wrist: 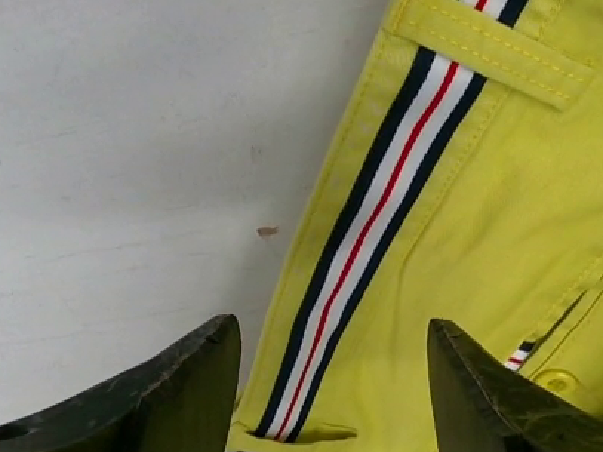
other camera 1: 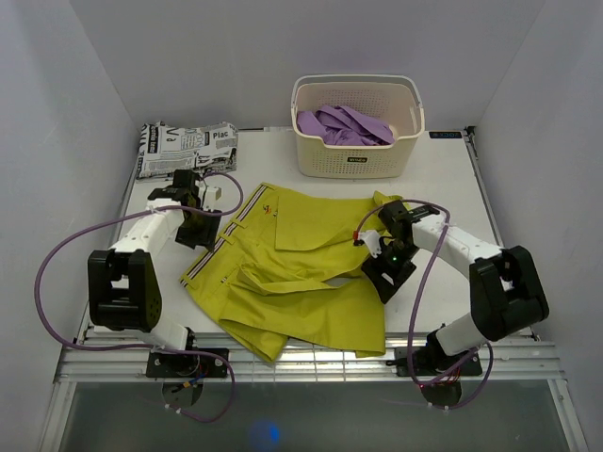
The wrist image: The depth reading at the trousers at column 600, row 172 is 0.166 m.
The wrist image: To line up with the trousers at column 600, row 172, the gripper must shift right.
